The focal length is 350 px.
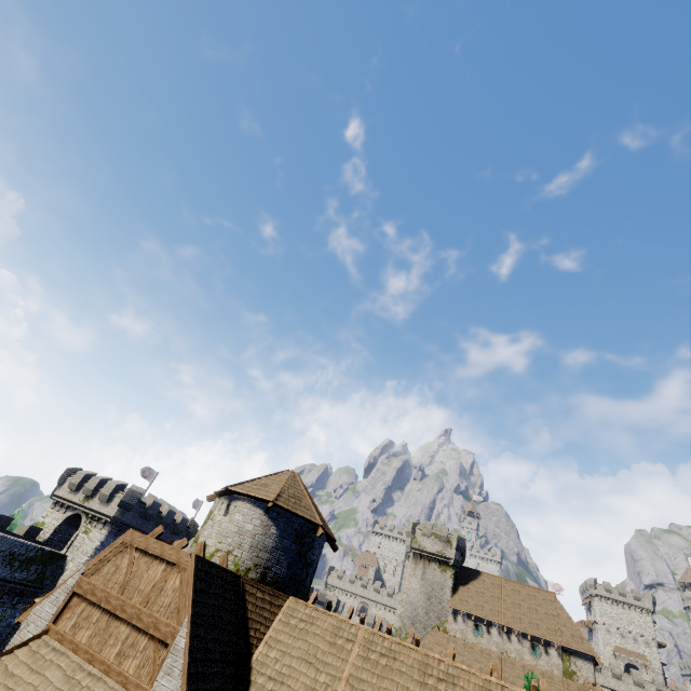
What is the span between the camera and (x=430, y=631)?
139 ft

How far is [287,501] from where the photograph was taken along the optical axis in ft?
49.9

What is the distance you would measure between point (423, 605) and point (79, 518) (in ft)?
136

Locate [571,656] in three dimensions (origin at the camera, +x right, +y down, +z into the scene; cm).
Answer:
(2476, 3409, 3781)

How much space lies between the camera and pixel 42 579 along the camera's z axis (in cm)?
2997

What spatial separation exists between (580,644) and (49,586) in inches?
2121

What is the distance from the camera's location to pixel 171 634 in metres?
9.38

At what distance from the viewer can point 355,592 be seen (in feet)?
253

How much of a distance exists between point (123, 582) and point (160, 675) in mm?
3095

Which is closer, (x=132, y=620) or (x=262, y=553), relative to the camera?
(x=132, y=620)

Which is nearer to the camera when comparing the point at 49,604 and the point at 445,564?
the point at 49,604

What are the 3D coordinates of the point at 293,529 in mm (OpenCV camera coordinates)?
(-2224, 7817, 14672)

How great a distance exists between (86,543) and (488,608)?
45159mm

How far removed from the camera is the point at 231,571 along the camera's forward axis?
12.3m

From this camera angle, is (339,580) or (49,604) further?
(339,580)

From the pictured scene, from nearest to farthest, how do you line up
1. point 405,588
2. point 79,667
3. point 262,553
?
1. point 79,667
2. point 262,553
3. point 405,588

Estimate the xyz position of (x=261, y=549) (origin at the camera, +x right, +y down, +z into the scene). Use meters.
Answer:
(-3.36, 8.18, 13.88)

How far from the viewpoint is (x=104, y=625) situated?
33.0 ft

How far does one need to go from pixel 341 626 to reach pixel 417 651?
261 cm

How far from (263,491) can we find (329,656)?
20.7 ft

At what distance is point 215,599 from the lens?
35.8ft

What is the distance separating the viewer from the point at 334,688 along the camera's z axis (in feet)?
34.0

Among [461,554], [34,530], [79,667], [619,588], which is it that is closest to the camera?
[79,667]
